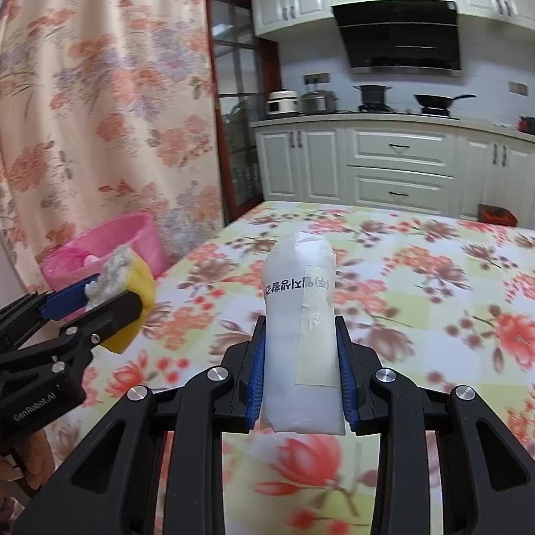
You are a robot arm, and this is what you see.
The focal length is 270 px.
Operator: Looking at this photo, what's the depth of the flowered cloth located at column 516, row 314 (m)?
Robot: 0.229 meters.
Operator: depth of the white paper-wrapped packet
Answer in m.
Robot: 0.082 meters.
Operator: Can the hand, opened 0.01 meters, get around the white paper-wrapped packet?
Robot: No.
